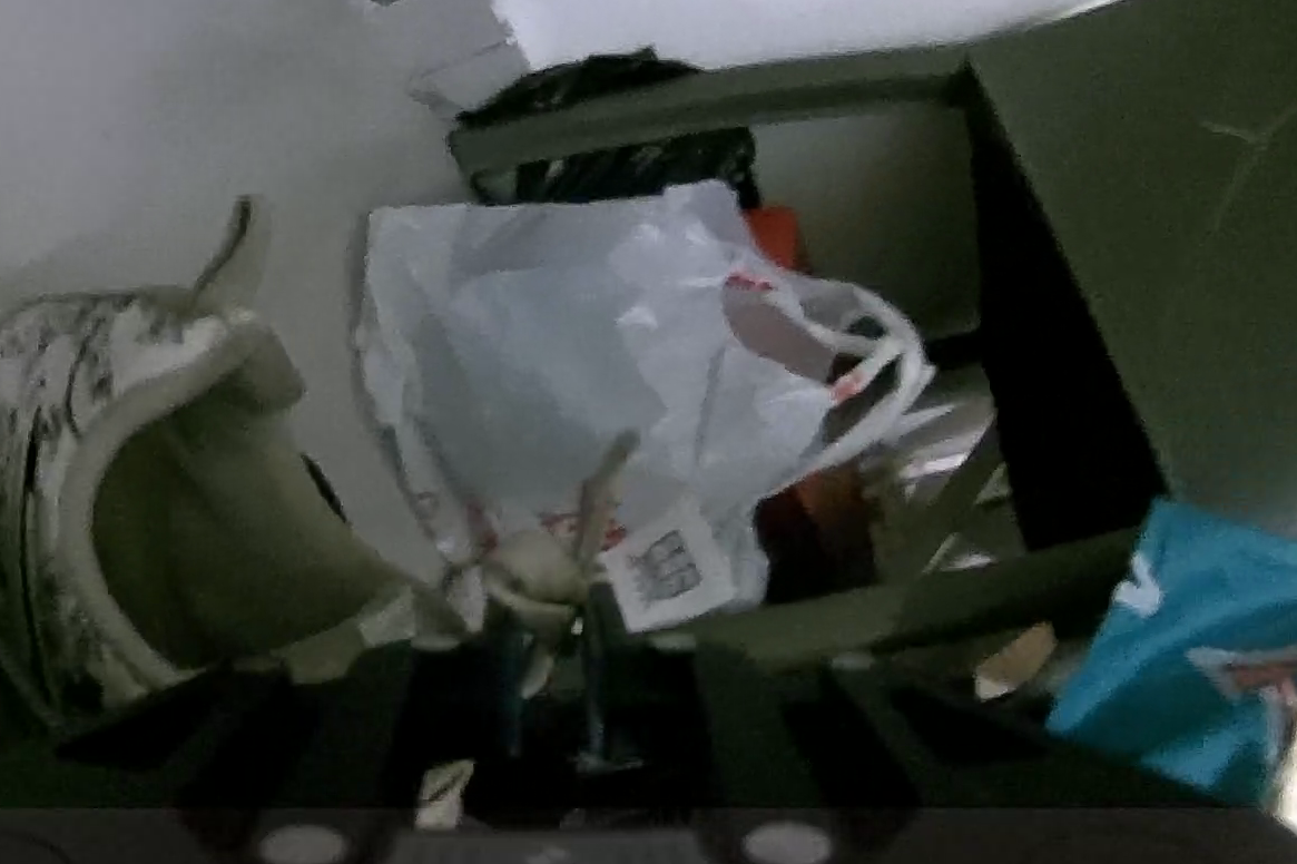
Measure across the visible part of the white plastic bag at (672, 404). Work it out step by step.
True span ≈ 25.8 cm
Endpoints: (383, 428), (926, 384)
Apparent span = sqrt((926 - 383)^2 + (428 - 384)^2) = 545 px
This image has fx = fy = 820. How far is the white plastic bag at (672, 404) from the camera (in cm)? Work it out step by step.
Distance from the camera = focal length * true span / apparent span = 820 * 25.8 / 545 = 38.8 cm
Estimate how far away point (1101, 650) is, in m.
0.233
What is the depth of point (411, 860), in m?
0.061
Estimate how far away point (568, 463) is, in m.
0.368
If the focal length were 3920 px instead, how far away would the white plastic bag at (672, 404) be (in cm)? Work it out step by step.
Distance from the camera = focal length * true span / apparent span = 3920 * 25.8 / 545 = 185.6 cm
